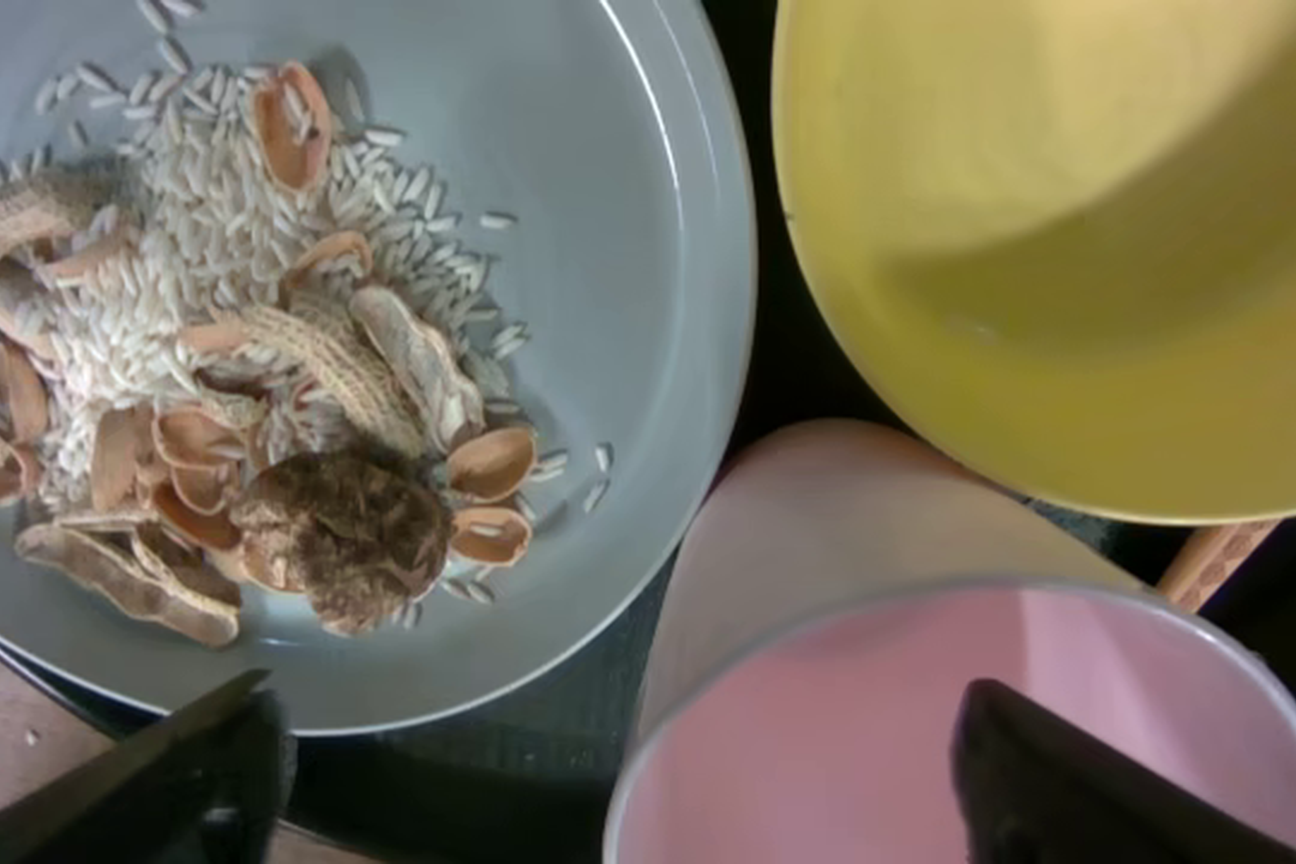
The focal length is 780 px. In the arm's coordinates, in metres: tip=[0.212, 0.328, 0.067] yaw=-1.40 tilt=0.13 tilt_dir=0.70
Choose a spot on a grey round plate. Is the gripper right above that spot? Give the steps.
Grey round plate: pixel (558, 97)
Spot straight below the gripper: (639, 511)
Offset right in the picture ≈ -0.015 m
Offset up in the picture ≈ 0.076 m
Picture right, in the arm's axes = (cos(yaw), sin(yaw)) = (cos(-1.40), sin(-1.40)) = (0.170, -0.985)
Picture up, in the arm's axes = (-sin(yaw), cos(yaw)) = (0.985, 0.170)
Move = offset right × picture right + offset up × picture up = -0.015 × (0.170, -0.985) + 0.076 × (0.985, 0.170) = (0.072, 0.028) m
New position = tip + move = (0.212, 0.328) + (0.072, 0.028) = (0.284, 0.356) m
Distance to move = √(0.072² + 0.028²) = 0.077 m
Lined up (within 0.02 m)? 0.077 ≥ 0.02, so no
